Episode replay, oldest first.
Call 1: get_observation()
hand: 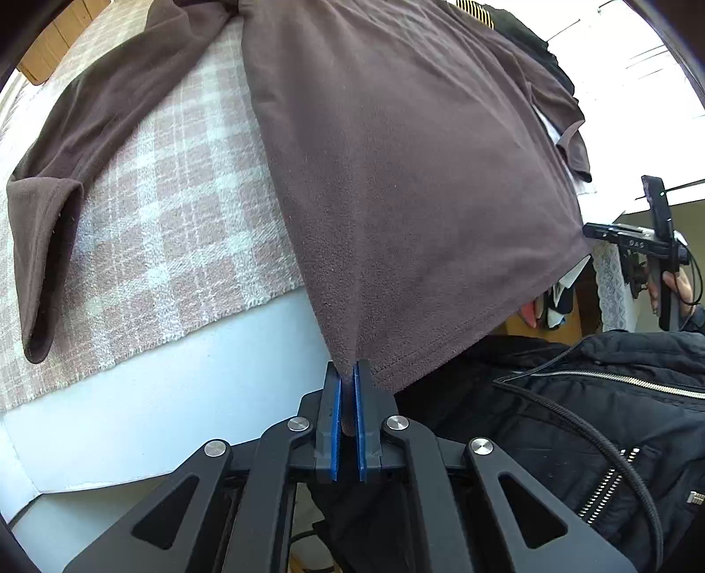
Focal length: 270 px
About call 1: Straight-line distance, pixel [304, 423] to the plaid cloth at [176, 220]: 0.13 m.
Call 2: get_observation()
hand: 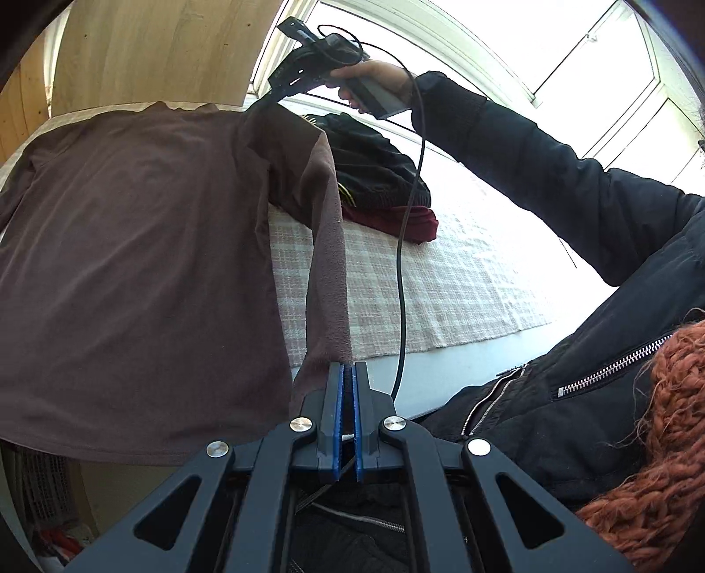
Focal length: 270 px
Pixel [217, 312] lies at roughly 0.24 m from the camera.
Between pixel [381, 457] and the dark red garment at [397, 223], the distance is 0.40 m.
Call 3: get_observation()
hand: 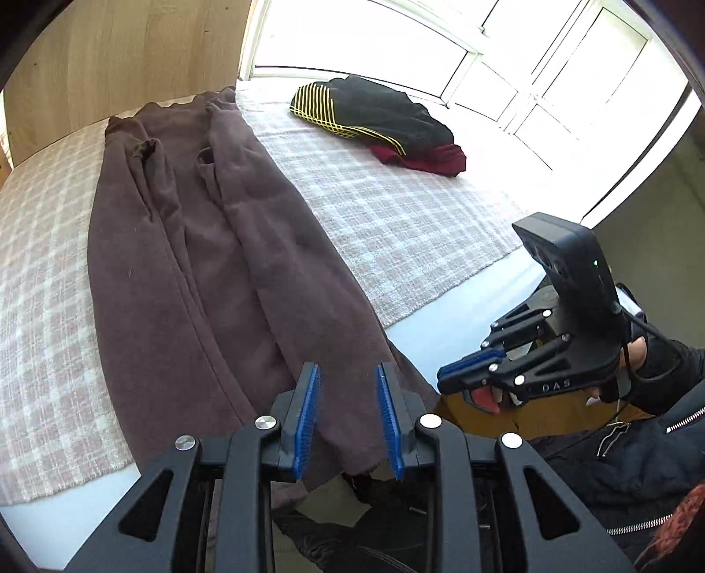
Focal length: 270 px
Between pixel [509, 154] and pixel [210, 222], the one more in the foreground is pixel [210, 222].
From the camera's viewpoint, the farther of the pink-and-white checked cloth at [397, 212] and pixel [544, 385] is the pink-and-white checked cloth at [397, 212].
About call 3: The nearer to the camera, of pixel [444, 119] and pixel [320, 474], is pixel [320, 474].
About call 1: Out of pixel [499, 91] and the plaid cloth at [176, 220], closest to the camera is the plaid cloth at [176, 220].
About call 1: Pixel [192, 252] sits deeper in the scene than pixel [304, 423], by 0.06 m.
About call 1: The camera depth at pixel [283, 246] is 0.15 m.
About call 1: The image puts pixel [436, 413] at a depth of 0.20 m.
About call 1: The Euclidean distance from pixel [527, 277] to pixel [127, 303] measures 0.29 m.
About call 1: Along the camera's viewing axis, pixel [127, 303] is 0.12 m out.
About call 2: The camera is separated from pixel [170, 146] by 0.31 m.
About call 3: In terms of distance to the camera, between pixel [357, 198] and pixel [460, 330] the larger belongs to pixel [357, 198].
